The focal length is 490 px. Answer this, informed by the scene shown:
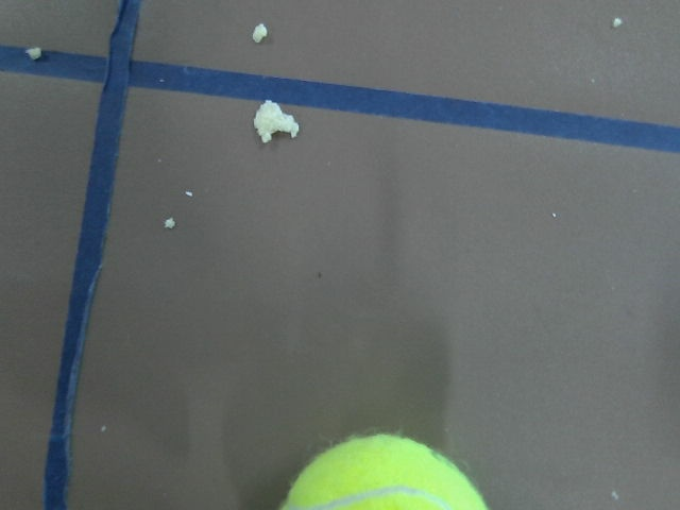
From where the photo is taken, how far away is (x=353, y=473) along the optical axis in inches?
6.35

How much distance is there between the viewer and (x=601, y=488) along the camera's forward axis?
0.180 metres

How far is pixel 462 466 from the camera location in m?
0.180

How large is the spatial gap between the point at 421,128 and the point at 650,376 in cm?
12.5

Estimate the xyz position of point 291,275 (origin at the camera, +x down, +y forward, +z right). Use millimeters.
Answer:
(7, 182, -18)

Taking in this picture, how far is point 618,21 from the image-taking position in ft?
0.613

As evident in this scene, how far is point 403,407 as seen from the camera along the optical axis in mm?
181

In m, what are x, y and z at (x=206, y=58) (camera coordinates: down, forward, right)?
(-0.075, 0.185, -0.050)

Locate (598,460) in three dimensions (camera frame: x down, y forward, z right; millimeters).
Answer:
(74, 181, 95)

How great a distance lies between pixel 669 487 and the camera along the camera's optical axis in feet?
0.592

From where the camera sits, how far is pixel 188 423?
0.591 feet

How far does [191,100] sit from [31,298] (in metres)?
0.094

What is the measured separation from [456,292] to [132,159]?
0.426 ft

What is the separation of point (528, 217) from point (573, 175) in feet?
0.076

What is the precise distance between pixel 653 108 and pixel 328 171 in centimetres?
12.5

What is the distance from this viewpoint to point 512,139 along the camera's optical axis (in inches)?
7.28

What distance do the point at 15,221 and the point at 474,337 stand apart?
0.175 meters

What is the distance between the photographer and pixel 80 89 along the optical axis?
185mm
